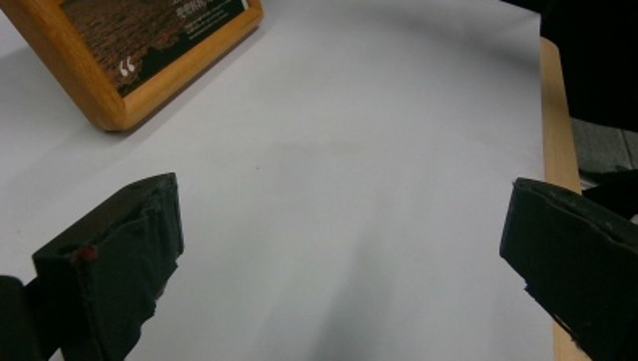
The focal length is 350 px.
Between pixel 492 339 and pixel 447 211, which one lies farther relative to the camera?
pixel 447 211

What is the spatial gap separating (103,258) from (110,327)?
0.042 ft

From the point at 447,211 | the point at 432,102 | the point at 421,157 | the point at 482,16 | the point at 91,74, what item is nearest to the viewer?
the point at 91,74

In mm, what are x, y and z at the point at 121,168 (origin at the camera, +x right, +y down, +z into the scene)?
(-104, -6, 181)

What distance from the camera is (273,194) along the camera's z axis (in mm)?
187

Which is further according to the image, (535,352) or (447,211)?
(447,211)

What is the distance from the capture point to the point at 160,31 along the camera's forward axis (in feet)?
0.674

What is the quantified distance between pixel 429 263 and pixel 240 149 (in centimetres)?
12.1

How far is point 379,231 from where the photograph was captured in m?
0.183

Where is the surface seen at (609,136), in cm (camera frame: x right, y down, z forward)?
(115.8, -17.7, 141.5)

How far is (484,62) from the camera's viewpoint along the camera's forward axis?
324mm

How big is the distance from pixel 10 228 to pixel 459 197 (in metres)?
0.228

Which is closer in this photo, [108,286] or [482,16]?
[108,286]

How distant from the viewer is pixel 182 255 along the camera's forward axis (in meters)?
0.156

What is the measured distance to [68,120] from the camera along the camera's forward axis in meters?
0.197

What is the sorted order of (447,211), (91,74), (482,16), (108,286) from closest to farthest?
1. (108,286)
2. (91,74)
3. (447,211)
4. (482,16)

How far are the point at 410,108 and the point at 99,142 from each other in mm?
203

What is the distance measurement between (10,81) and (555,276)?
28.9 cm

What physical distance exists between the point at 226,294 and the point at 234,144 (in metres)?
0.091

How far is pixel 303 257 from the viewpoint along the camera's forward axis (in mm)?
166

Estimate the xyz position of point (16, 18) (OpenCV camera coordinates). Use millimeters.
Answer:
(-133, -71, 149)

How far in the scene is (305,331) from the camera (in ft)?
0.473

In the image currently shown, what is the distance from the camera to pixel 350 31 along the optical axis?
1.050 ft
